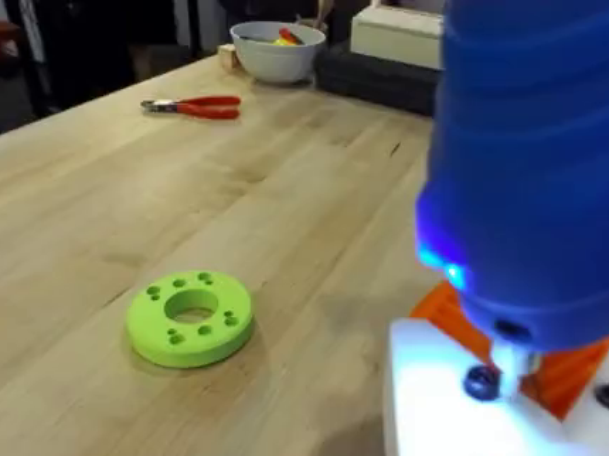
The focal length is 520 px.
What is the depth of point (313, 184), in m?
0.585
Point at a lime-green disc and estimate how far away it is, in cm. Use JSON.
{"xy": [190, 317], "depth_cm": 38.9}
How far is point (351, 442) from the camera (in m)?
0.321
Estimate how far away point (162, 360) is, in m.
0.346
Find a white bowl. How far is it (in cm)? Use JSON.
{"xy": [276, 51], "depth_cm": 78.2}
